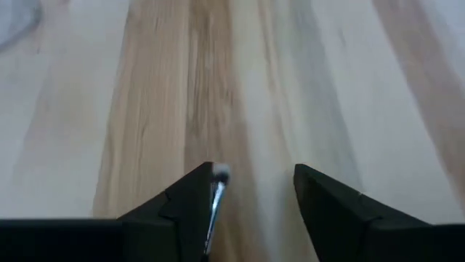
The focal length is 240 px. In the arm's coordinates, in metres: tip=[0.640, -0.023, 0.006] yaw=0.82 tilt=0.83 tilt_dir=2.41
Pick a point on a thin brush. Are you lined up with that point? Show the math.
Thin brush: at (216, 200)
Spot straight below the gripper: (254, 178)
Gap right in the picture: about -0.019 m
Gap up in the picture: about -0.012 m
Picture right, in the arm's axes = (cos(yaw), sin(yaw)) = (cos(0.82), sin(0.82)) = (0.682, 0.731)
Picture up, in the arm's axes = (-sin(yaw), cos(yaw)) = (-0.731, 0.682)
Move = gap right * picture right + gap up * picture up = -0.019 * (0.682, 0.731) + (-0.012) * (-0.731, 0.682) = (-0.004, -0.022) m
Goal = tip + move = (0.640, -0.023) + (-0.004, -0.022) = (0.636, -0.045) m
Distance to move = sqrt((-0.004)^2 + (-0.022)^2) = 0.022 m
Lined up (within 0.02 m)? 0.022 >= 0.02, so no
